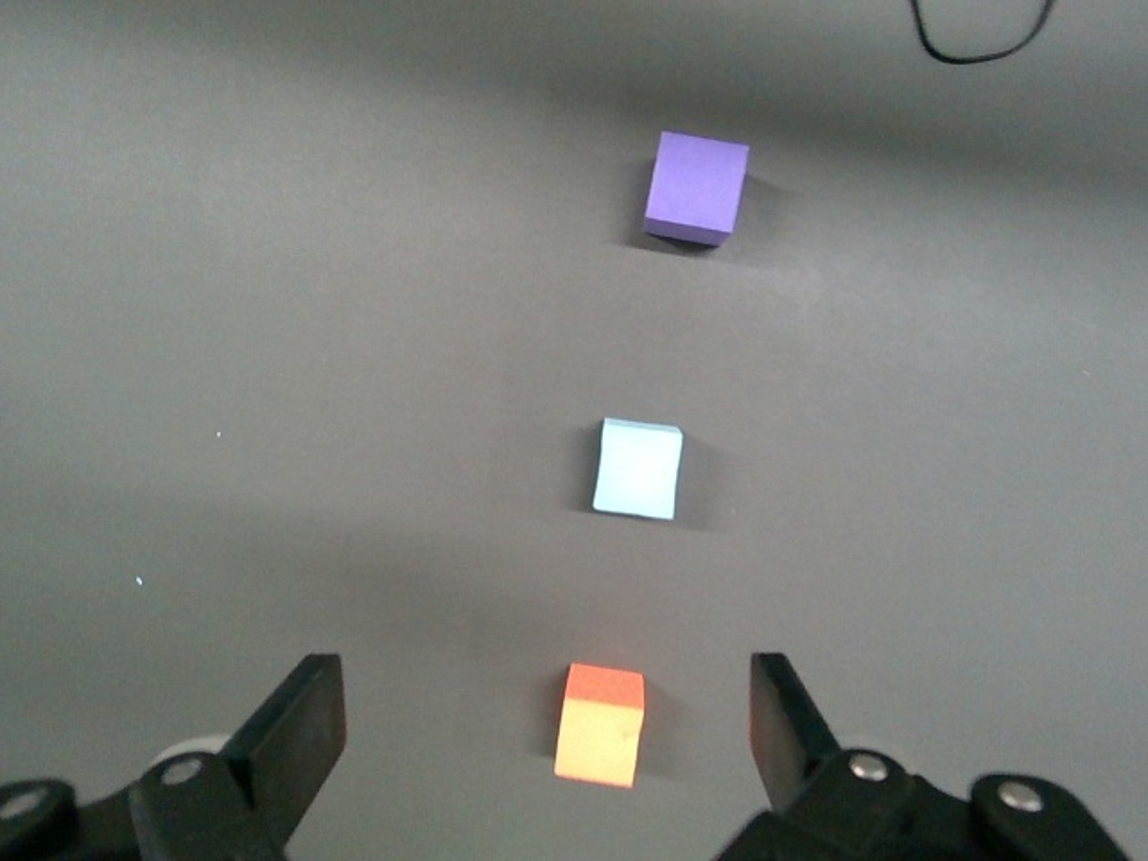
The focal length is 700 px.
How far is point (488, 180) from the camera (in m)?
0.544
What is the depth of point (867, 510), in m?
0.548
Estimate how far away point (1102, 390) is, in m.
0.527
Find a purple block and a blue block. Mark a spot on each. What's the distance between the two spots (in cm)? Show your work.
Purple block: pixel (698, 185), depth ≈ 47.9 cm
Blue block: pixel (639, 469), depth ≈ 51.6 cm
Gap across the image ≈ 20.2 cm
Depth gap = 51.6 - 47.9 = 3.7 cm
Total distance = √(gap across the image² + depth gap²) = √(20.2² + 3.7²) = 20.5 cm
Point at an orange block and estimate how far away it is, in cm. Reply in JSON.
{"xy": [601, 725], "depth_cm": 52.0}
